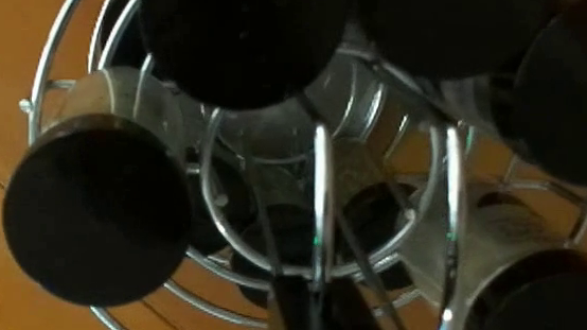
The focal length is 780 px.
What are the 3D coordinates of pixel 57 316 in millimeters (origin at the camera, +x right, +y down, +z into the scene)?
(-129, 83, 408)

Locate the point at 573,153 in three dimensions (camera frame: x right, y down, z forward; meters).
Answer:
(0.061, -0.002, 0.185)

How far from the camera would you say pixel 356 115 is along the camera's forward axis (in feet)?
1.202

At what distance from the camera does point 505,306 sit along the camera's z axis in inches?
7.55

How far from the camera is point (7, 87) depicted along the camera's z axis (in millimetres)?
372

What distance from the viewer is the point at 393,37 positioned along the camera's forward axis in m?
0.172

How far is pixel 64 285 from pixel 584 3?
0.410ft

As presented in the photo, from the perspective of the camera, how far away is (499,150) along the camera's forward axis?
0.413 metres

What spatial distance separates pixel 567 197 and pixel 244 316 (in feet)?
0.576

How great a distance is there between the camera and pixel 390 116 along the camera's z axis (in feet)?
1.242

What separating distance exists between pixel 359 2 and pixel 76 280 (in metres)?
0.084

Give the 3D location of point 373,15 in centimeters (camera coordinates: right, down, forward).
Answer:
(1.6, -3.1, 16.9)

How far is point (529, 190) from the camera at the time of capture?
417 mm

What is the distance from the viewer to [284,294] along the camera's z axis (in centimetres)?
15.8

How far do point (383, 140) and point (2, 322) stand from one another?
0.223 m

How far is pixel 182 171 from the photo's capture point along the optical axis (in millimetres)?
167

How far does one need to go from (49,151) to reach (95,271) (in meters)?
0.028

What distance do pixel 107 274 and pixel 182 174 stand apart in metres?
0.028
